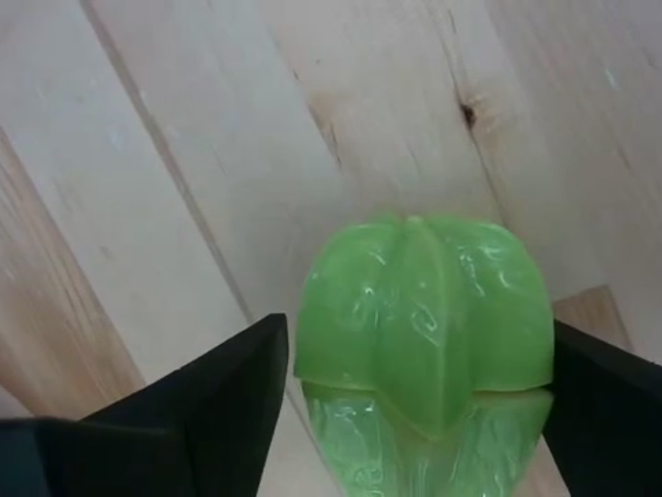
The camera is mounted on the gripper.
1. Work out how far the spot at (79, 44) is from the camera's viewpoint. Roughly is fine.
0.13 m
2. What is the depth value of the spot at (403, 95)? Roughly is fine.
0.11 m
3. What's the extra depth of the spot at (3, 195) beyond the spot at (453, 205)? Roughly is fine.
0.04 m
4. Range to the spot at (473, 314)? Roughly is fine.
0.08 m
5. What's the depth to the spot at (582, 309)? Roughly is fine.
0.10 m
6. Estimate the distance from the camera to the spot at (534, 427). Roughly is fine.
0.08 m
